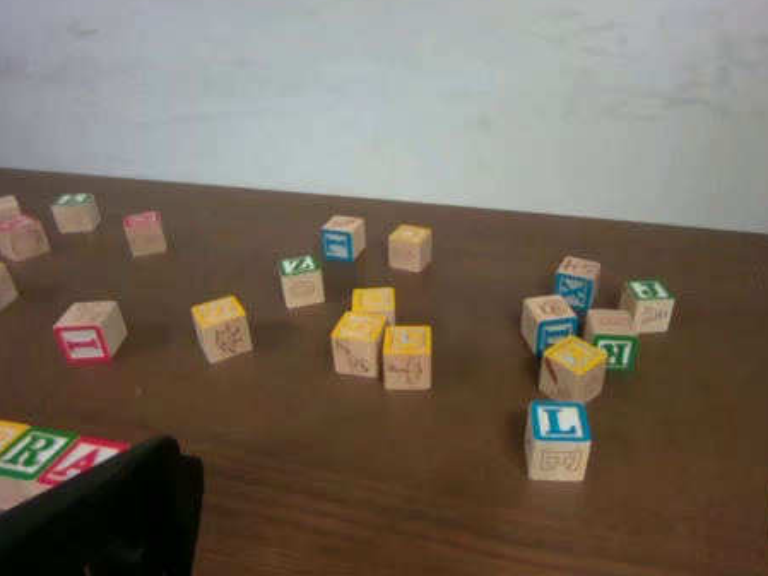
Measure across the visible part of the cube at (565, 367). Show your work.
Real size ≈ 3.9 cm
Opposite edges: (543, 365), (604, 373)
Apparent size = sqrt((604 - 543)^2 + (373 - 365)^2) = 62 px
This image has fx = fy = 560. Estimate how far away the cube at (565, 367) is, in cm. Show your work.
Depth = focal length * real size / apparent size = 560 * 3.9 / 62 = 35.2 cm
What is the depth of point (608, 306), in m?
0.463
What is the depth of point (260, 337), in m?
0.415
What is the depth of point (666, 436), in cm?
33.5
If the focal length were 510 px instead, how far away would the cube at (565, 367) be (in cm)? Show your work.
Depth = focal length * real size / apparent size = 510 * 3.9 / 62 = 32.1 cm
